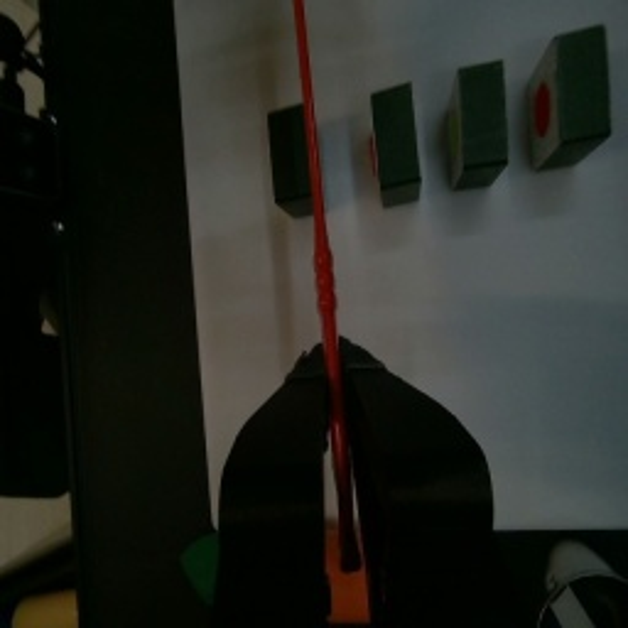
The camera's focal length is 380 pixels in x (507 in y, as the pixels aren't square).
Please determine how far apart the point at (347, 359) and the point at (187, 521) are. [centimetres] Leave out the unit.
20.4

Find the distance between the point at (317, 379) and the point at (334, 138). [centimetres] Leave out the unit.
16.9

Work out how far the point at (347, 359) is from the camera's viewpoint. [centimetres] Leave out the unit.
11.5

Work out how far the point at (516, 536) is from the camera's viewpoint. [centimetres] Leave out the unit.
21.3

